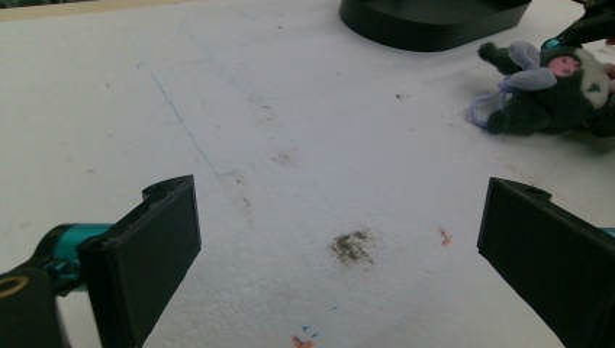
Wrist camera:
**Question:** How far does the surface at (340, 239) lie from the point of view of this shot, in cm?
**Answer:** 17.2cm

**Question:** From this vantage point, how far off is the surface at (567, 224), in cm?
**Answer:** 6.9cm

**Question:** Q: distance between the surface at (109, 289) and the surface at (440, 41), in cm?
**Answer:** 36.4cm

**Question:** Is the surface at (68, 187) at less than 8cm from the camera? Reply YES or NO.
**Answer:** NO

